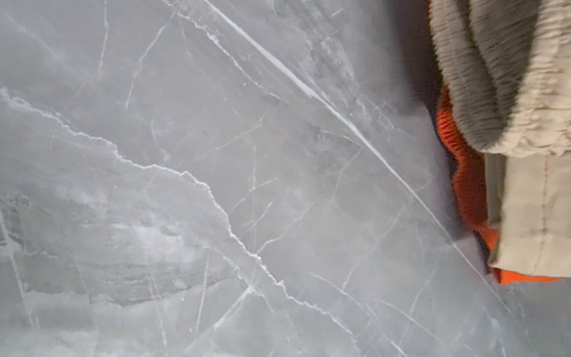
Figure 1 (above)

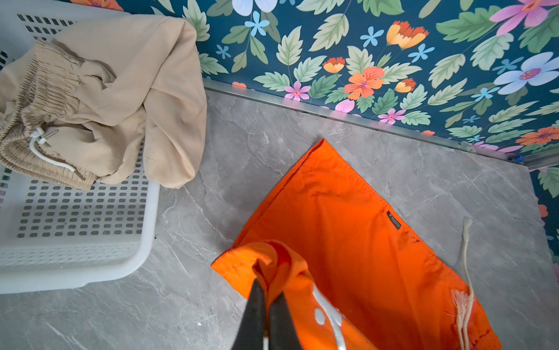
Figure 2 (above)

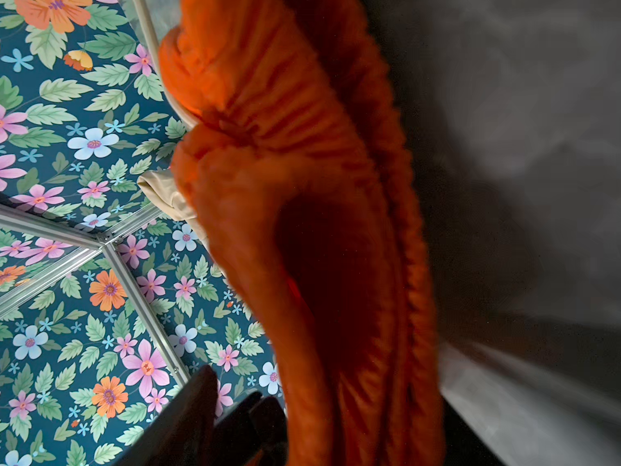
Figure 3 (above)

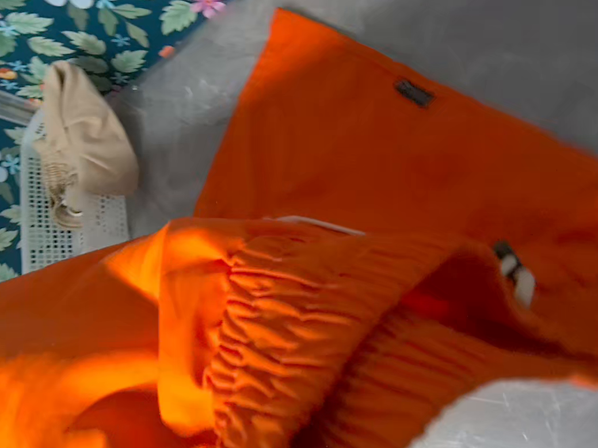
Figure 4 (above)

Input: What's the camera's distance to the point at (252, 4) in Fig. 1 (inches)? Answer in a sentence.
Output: The point at (252, 4) in Fig. 1 has a depth from the camera of 10.6 inches.
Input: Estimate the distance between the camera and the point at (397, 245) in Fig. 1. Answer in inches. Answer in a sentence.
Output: The camera depth at the point at (397, 245) in Fig. 1 is 12.6 inches.
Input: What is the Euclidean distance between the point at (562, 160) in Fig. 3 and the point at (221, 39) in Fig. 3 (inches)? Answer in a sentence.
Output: The distance from the point at (562, 160) in Fig. 3 to the point at (221, 39) in Fig. 3 is 2.3 inches.
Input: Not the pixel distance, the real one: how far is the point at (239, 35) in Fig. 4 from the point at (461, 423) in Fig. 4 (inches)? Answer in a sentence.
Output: The actual distance between the point at (239, 35) in Fig. 4 and the point at (461, 423) in Fig. 4 is close to 20.4 inches.
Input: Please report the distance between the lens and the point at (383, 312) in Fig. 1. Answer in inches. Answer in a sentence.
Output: The distance between the camera and the point at (383, 312) in Fig. 1 comes out to 11.6 inches.
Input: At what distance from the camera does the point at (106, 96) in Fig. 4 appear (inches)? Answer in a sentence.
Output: From where the picture was taken, the point at (106, 96) in Fig. 4 is about 30.8 inches away.
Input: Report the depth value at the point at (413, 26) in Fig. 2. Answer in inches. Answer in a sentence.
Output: The depth of the point at (413, 26) in Fig. 2 is 11.7 inches.
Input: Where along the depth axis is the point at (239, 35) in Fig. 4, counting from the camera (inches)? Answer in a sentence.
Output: The distance between the camera and the point at (239, 35) in Fig. 4 comes out to 22.3 inches.
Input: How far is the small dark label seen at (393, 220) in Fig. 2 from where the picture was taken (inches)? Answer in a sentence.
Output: The small dark label seen at (393, 220) in Fig. 2 sits 16.4 inches from the camera.
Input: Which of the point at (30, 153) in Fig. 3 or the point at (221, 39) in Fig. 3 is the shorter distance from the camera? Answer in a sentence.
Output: Comparing the point at (30, 153) in Fig. 3 and the point at (221, 39) in Fig. 3, the smaller distance from the camera belongs to the point at (221, 39) in Fig. 3.
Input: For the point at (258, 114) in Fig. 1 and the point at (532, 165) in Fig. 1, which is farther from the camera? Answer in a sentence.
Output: When the point at (258, 114) in Fig. 1 and the point at (532, 165) in Fig. 1 are compared by camera distance, the farther is the point at (532, 165) in Fig. 1.
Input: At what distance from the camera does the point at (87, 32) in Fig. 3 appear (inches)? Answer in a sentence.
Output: The z-distance from the camera to the point at (87, 32) in Fig. 3 is 15.4 inches.
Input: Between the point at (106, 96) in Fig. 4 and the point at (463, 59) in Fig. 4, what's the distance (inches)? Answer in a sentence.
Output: Taking depth into account, the point at (106, 96) in Fig. 4 and the point at (463, 59) in Fig. 4 are 27.1 inches apart.
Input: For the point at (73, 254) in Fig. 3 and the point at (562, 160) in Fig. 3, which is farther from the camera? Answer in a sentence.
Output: Comparing the point at (562, 160) in Fig. 3 and the point at (73, 254) in Fig. 3, the more distant object is the point at (73, 254) in Fig. 3.
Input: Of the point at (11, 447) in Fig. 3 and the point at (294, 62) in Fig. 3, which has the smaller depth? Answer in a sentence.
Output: Between the point at (11, 447) in Fig. 3 and the point at (294, 62) in Fig. 3, the one more in the foreground is the point at (294, 62) in Fig. 3.
